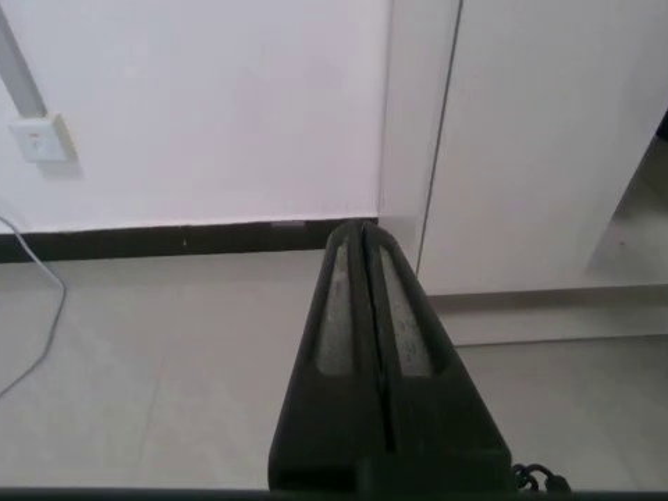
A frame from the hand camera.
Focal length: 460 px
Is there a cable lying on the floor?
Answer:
Yes, there is.
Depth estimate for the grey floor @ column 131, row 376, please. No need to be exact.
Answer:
0.63 metres, roughly.
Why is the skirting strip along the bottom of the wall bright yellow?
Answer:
The skirting strip isn't yellow; it is black or very dark.
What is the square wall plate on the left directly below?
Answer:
It is directly below a grey strip that runs down the wall.
